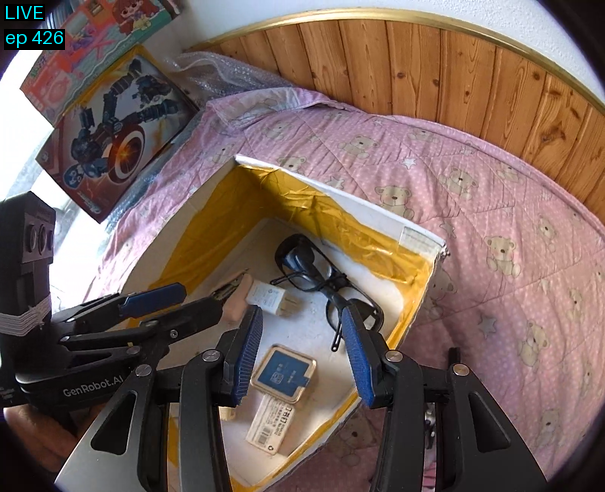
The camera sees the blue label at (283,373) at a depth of 0.18 meters.
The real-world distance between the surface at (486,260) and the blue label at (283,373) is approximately 0.27 meters.
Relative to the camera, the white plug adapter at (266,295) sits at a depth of 0.26 meters.
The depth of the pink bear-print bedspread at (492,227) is 0.24 meters.
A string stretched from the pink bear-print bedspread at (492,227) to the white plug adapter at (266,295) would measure 0.32 meters.
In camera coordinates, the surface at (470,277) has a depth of 0.22 meters.
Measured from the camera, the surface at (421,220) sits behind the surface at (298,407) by 0.07 meters.
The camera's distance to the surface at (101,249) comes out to 0.42 meters.
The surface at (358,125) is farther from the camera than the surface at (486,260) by 0.17 meters.
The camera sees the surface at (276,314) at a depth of 0.25 meters.
